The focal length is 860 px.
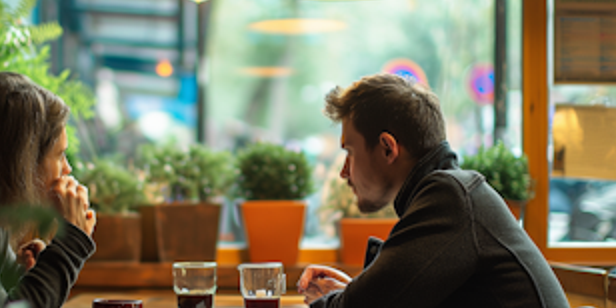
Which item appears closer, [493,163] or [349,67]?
[493,163]

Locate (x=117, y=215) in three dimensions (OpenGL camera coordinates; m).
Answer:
(-0.76, -0.24, -3.39)

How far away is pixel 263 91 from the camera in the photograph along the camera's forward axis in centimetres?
1058

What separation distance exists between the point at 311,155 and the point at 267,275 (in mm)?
1539

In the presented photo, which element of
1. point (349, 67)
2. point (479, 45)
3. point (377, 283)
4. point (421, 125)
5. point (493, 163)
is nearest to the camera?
point (377, 283)

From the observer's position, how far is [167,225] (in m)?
3.39

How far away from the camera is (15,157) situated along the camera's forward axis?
201 centimetres

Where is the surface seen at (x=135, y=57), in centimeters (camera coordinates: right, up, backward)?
(-133, 74, -653)

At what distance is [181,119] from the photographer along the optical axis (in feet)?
20.3

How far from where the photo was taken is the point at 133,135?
257 inches

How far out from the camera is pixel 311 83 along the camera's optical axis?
10.7 meters

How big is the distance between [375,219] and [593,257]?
3.08ft

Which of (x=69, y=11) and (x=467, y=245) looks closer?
(x=467, y=245)

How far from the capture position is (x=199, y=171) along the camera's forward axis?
3.47 meters

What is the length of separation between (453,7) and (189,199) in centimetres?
501

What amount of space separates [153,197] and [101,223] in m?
0.24

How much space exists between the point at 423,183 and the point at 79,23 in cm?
480

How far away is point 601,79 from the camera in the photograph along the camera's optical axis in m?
3.79

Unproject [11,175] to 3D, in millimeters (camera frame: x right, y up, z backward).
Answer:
(-706, -50, -1999)

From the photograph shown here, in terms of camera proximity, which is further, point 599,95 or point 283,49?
point 283,49

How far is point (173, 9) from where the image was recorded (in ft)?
19.9

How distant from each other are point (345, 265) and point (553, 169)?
101cm

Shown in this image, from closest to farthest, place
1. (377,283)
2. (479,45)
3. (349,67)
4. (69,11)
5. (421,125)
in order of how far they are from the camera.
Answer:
(377,283)
(421,125)
(69,11)
(479,45)
(349,67)
